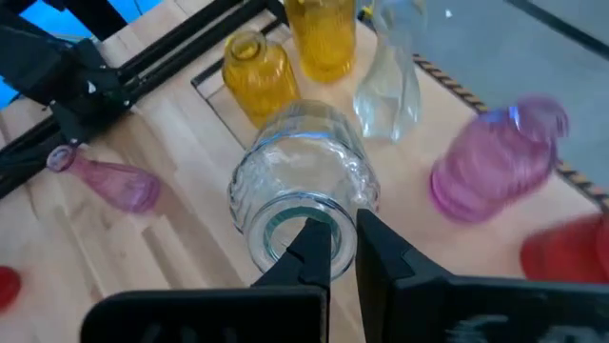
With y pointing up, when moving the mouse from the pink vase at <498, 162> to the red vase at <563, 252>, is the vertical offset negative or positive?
negative
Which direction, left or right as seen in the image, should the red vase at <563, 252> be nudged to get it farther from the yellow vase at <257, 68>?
right
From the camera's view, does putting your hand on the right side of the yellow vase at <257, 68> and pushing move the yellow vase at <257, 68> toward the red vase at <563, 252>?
no
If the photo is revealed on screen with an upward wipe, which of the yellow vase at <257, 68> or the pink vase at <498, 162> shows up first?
the pink vase
